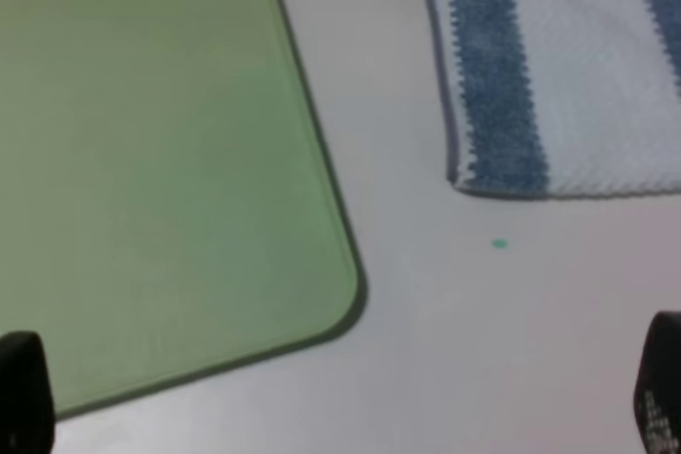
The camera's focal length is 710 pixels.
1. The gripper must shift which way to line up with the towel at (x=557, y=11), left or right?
Right, I think.
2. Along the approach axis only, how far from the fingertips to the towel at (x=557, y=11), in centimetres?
39.5 cm ahead.
